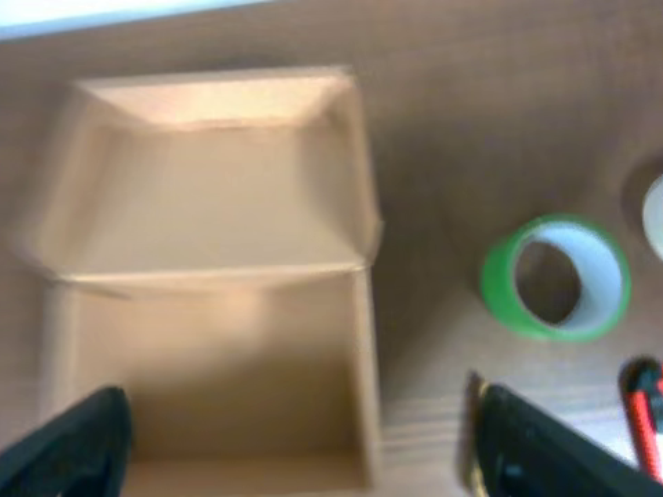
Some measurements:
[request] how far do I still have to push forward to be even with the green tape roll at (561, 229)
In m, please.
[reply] 0.24 m.
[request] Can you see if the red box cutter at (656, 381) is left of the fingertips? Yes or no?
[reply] No.
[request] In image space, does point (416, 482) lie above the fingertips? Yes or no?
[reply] No.
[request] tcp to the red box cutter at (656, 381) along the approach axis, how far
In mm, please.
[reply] 194 mm.
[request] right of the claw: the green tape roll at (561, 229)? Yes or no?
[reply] Yes.
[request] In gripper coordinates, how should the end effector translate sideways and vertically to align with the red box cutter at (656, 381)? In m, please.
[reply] Right 0.27 m, down 0.17 m.
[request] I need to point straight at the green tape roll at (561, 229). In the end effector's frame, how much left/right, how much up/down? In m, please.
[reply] Right 0.19 m, down 0.06 m.
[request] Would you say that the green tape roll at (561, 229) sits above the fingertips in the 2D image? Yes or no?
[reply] Yes.
